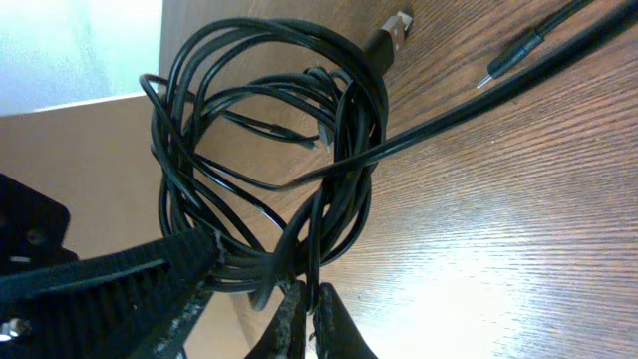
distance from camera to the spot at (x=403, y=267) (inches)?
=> From the viewpoint of this photo, the spot at (x=403, y=267) is 9.4 in away.
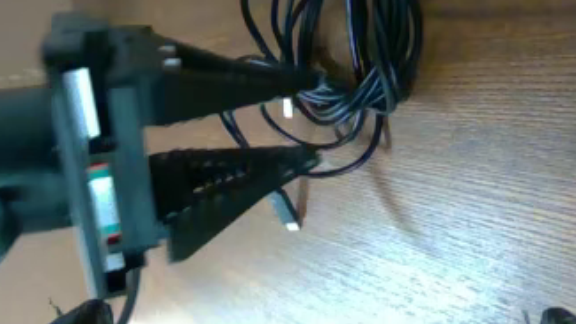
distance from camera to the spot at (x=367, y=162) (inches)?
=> From the viewpoint of this photo, the spot at (x=367, y=162) is 11.7 in away.
